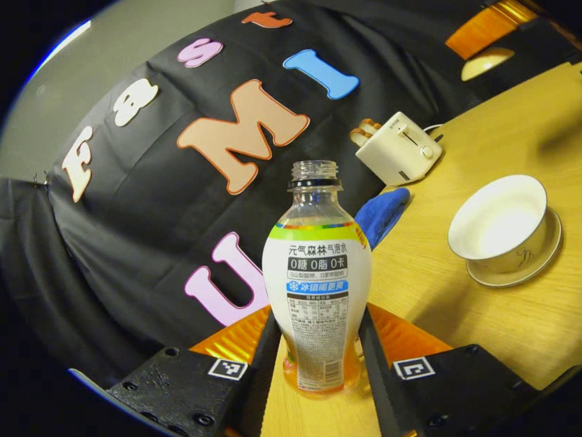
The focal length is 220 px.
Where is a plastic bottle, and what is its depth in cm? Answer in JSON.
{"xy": [316, 254], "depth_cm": 9.5}
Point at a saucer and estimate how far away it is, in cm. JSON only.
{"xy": [490, 279], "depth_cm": 11.2}
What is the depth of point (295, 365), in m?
0.11
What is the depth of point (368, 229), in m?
0.44
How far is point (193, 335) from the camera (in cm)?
53.9
